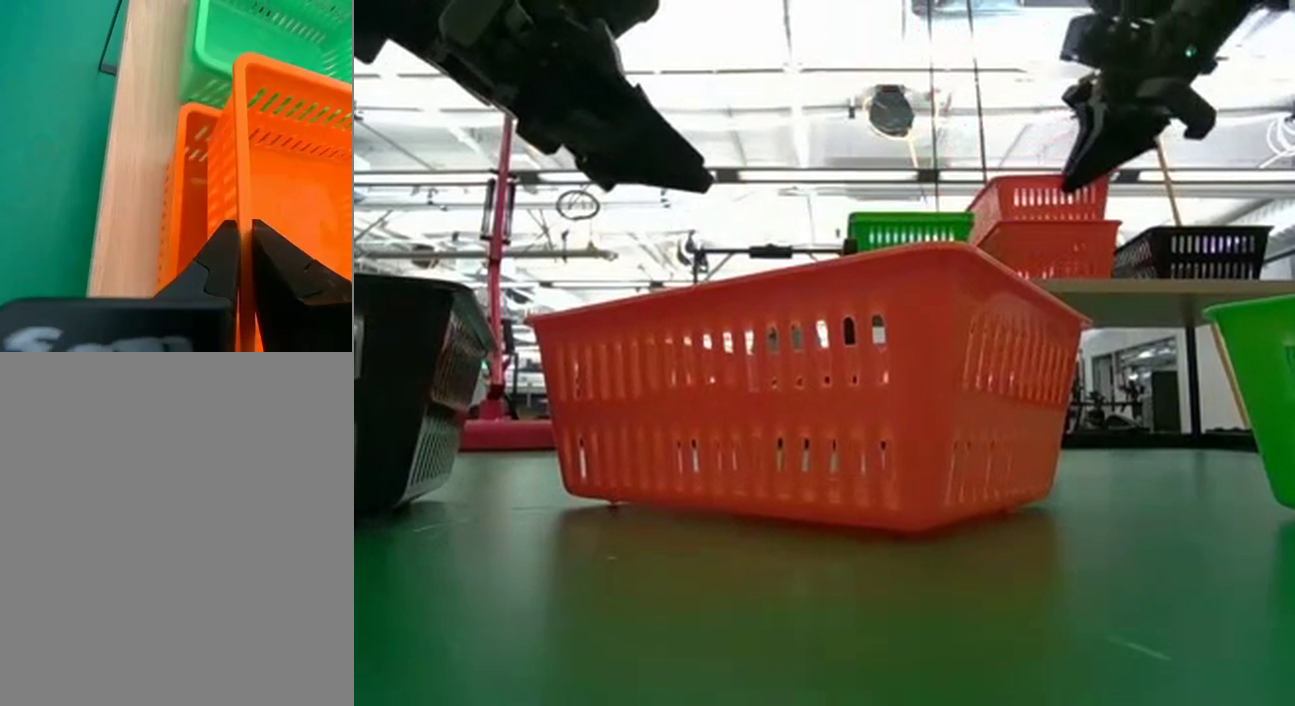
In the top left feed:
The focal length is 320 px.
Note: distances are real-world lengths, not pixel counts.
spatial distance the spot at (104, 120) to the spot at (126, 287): 214 millimetres
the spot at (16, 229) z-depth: 291 millimetres
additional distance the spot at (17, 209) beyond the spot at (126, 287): 127 millimetres
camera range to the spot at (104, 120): 342 millimetres
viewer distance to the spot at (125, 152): 189 millimetres
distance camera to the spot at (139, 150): 192 millimetres
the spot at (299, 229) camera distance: 170 millimetres
